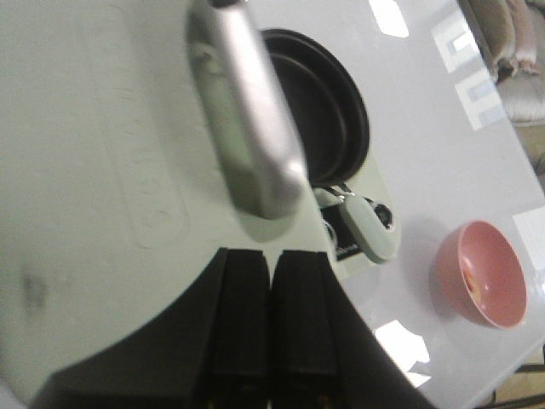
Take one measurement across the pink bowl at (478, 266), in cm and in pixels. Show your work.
Actual size: about 12.7 cm
Edge pixels: (457, 229), (507, 328)
Size in the image = sqrt((507 - 457)^2 + (328 - 229)^2) = 111 px
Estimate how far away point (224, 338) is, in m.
0.078
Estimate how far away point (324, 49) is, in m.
0.446
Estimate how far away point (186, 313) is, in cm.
8.0
